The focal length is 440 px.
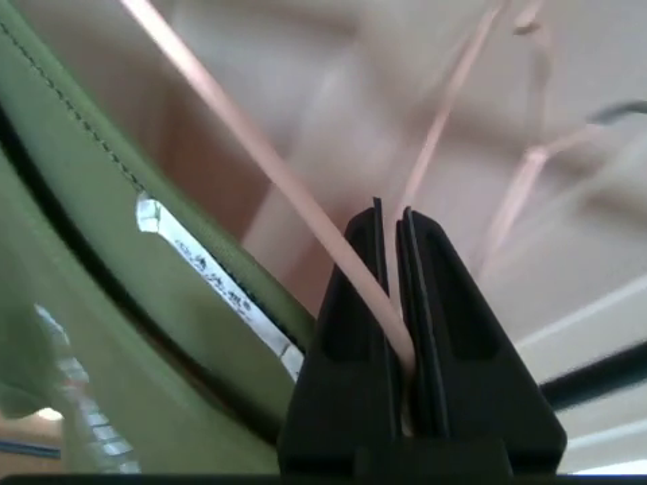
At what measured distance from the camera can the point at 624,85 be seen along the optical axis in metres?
0.328

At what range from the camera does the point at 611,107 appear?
1.131 ft

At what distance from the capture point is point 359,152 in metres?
0.416

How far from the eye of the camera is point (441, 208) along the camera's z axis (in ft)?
1.522

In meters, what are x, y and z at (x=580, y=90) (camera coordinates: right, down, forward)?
(0.207, -0.122, 0.336)

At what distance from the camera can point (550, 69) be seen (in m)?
0.324

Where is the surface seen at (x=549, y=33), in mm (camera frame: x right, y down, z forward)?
(163, -152, 304)

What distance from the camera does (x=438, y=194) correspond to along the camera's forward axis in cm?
44.7

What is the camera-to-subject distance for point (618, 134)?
0.366 m

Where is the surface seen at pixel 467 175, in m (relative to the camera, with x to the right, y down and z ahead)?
(0.142, -0.066, 0.424)

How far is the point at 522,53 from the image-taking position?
1.045 ft

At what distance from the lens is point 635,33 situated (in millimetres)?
295
